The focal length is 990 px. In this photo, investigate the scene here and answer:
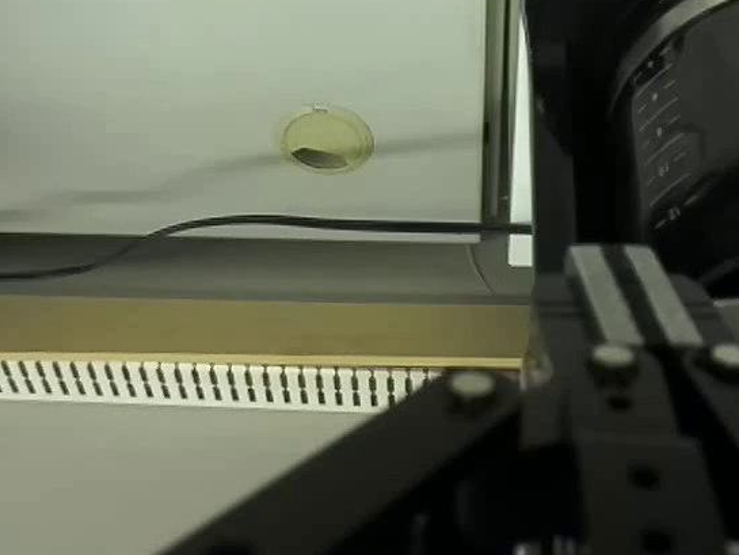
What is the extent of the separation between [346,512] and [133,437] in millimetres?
688

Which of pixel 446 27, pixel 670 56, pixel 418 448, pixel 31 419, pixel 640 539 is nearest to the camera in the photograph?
pixel 640 539

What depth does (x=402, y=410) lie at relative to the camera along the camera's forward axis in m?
0.118

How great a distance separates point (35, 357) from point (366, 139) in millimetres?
291

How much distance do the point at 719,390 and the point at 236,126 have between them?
66.7cm

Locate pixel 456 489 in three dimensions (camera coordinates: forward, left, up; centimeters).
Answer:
(11.4, -1.0, -2.4)

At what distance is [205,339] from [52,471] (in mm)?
146

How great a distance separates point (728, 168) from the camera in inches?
13.01

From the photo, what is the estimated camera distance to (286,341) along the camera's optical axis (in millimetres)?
733

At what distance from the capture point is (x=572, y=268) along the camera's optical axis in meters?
0.161

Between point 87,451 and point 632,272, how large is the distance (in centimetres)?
66.2

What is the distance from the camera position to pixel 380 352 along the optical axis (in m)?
0.717

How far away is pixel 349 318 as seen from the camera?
744 millimetres

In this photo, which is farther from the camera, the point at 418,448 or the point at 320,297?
the point at 320,297

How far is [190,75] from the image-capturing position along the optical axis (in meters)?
0.728

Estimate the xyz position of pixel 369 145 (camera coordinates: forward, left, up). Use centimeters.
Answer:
(75.9, 0.0, 10.1)

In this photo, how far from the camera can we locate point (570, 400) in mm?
122

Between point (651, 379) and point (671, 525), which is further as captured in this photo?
point (651, 379)

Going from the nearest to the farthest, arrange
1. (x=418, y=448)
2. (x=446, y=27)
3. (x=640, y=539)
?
(x=640, y=539), (x=418, y=448), (x=446, y=27)

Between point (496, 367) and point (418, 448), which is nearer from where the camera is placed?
point (418, 448)

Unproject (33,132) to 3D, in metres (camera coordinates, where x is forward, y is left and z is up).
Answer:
(0.791, 0.262, 0.114)

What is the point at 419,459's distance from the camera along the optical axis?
10.9 centimetres

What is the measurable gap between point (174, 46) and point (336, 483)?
64.7cm
